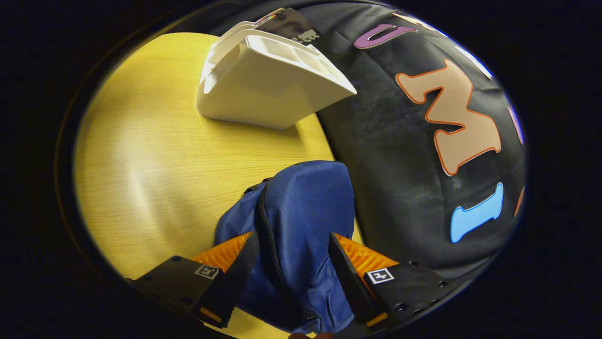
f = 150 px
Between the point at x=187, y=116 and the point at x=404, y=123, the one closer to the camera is the point at x=187, y=116.
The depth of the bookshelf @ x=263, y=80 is 6.5 inches.
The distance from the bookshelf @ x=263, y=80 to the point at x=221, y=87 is 2.4 inches.
